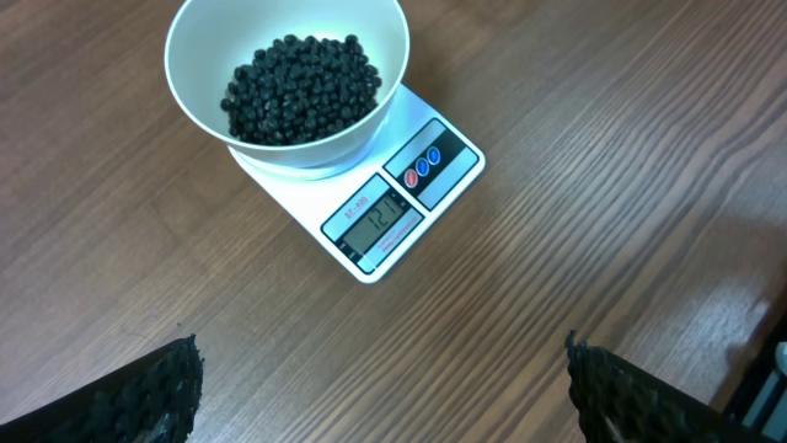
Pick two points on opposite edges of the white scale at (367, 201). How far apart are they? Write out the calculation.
Actual size ≈ 15.0 cm
Opposite edges: (298, 220), (418, 97)
Size in pixels = √((418 - 298)² + (220 - 97)²) = 172 px
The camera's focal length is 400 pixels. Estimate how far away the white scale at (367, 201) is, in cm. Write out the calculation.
Depth = focal length · actual size / size in pixels = 400 · 15.0 / 172 = 34.9 cm
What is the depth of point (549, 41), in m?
0.41
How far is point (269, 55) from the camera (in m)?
0.33
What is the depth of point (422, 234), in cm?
34.1
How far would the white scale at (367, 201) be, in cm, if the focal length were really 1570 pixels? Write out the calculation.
Depth = focal length · actual size / size in pixels = 1570 · 15.0 / 172 = 136.9 cm
